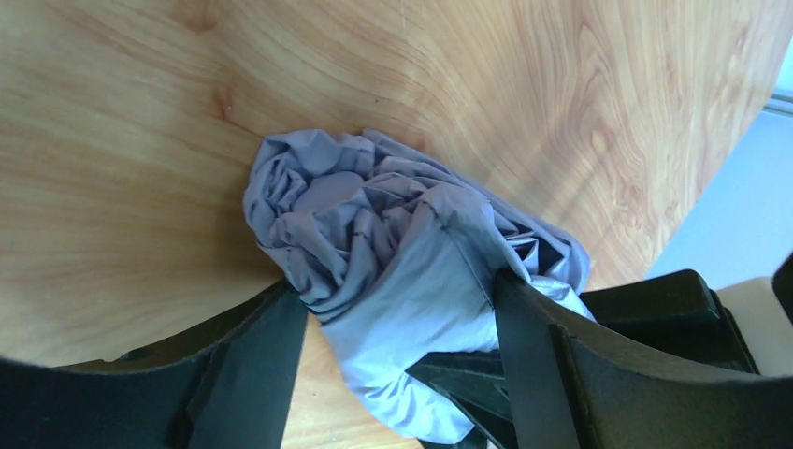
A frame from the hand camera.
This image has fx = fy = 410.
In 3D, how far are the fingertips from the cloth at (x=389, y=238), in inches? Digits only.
1

